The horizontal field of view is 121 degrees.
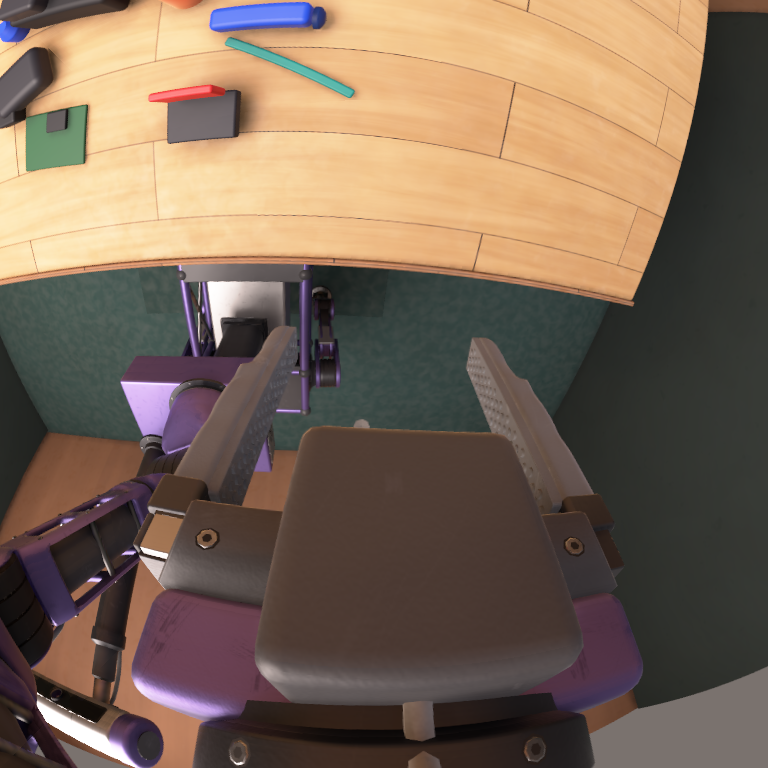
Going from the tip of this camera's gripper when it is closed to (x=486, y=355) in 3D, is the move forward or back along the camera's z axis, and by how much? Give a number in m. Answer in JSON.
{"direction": "back", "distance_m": 0.019}

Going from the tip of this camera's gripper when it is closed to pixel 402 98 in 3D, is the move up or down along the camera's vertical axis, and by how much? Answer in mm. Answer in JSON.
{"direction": "up", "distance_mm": 411}

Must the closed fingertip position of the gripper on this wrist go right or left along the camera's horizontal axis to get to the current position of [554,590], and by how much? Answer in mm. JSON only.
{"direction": "right", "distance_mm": 17}

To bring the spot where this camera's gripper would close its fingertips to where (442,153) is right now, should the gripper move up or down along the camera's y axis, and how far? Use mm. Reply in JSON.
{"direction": "up", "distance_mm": 347}

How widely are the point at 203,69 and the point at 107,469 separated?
2.21 m

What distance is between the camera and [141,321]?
1428mm

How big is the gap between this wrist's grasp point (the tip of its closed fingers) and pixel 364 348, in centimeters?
152.7

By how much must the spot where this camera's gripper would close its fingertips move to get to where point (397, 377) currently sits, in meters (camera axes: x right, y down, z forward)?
(0.068, -0.016, 1.652)

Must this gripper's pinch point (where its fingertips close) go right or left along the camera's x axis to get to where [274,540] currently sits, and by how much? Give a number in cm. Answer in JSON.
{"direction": "left", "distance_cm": 1.9}

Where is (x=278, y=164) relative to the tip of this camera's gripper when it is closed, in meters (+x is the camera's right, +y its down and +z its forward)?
(-0.163, -0.322, 0.305)

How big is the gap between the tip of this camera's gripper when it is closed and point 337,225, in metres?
0.46

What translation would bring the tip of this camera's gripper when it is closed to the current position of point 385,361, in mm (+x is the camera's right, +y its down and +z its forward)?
(7, -92, 1579)

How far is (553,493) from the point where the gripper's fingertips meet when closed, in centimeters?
10.5

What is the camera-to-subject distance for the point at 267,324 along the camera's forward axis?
849 mm

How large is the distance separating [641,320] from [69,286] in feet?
9.04

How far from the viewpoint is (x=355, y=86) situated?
16.01 inches

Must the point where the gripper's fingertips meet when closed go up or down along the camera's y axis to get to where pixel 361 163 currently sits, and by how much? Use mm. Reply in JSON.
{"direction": "up", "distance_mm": 325}

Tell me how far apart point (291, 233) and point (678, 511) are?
5.643 feet

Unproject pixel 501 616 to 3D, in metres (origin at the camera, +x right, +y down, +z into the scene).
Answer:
(0.011, 0.022, 0.028)

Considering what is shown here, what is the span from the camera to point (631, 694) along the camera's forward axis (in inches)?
40.56
